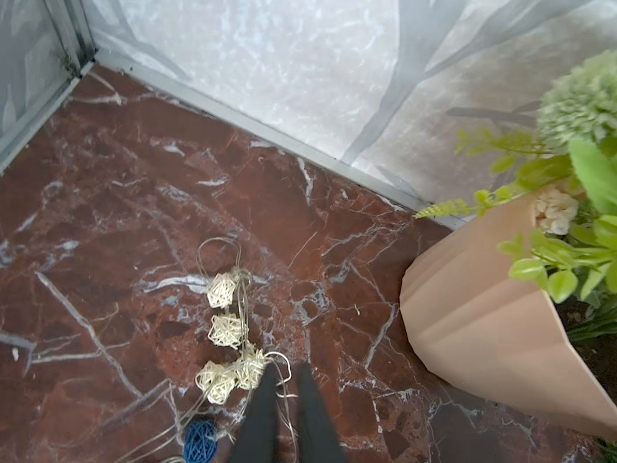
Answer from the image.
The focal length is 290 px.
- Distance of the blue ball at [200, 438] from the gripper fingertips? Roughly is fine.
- About 21 centimetres
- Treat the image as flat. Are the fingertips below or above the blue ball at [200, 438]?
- Above
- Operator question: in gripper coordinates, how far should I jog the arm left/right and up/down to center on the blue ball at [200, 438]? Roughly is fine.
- Left 7 centimetres; down 18 centimetres
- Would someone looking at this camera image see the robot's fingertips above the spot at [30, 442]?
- Yes
